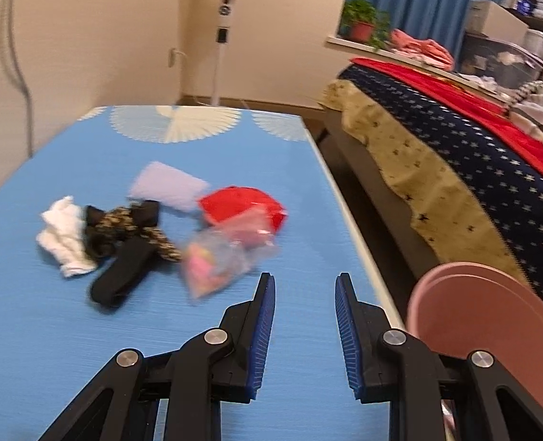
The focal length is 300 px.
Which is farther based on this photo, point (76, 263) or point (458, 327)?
point (458, 327)

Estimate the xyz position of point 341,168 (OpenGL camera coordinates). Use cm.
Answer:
(29.0, 21.7, -118.6)

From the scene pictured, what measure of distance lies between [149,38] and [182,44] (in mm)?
518

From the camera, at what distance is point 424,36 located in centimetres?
180.3

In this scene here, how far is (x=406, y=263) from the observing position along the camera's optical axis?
644mm

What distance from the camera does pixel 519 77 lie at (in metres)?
1.460

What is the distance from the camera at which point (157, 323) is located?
0.672 feet

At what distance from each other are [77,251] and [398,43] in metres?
2.005

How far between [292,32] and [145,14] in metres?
0.877

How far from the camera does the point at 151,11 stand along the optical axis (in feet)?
2.351

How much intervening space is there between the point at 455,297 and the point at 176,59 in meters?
1.396

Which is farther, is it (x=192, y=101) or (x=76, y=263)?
(x=192, y=101)

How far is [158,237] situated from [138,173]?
0.164 metres

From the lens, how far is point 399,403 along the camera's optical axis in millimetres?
52

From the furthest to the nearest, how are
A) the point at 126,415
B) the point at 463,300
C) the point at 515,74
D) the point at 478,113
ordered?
the point at 515,74, the point at 478,113, the point at 463,300, the point at 126,415

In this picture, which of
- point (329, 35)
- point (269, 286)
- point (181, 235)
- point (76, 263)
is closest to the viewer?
point (269, 286)

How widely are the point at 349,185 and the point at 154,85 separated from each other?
0.849 meters

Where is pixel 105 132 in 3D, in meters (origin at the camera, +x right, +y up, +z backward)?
(-0.296, 0.149, -0.443)

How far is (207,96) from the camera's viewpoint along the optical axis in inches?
57.62

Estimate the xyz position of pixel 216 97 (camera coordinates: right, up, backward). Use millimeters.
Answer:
(-275, 577, -1304)

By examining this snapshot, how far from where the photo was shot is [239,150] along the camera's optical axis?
17.53 inches

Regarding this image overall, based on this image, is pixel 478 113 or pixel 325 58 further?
pixel 325 58

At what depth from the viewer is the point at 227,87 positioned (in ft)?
4.772
